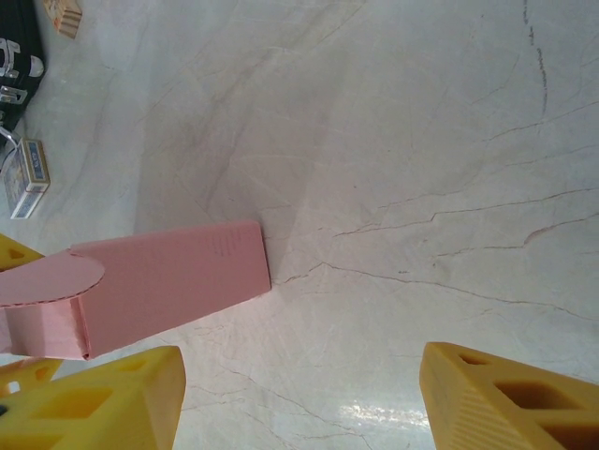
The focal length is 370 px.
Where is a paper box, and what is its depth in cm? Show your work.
Pixel: (171, 266)
Edge pixels: (122, 238), (139, 340)
Apparent span = √((139 - 122)² + (340 - 238)²) = 103 px
Real span ≈ 4.1 cm
Distance from the camera = focal length · real span / apparent span = 370 · 4.1 / 103 = 14.7 cm
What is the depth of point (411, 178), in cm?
15.9
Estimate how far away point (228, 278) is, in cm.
18.7
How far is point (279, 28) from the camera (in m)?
0.201
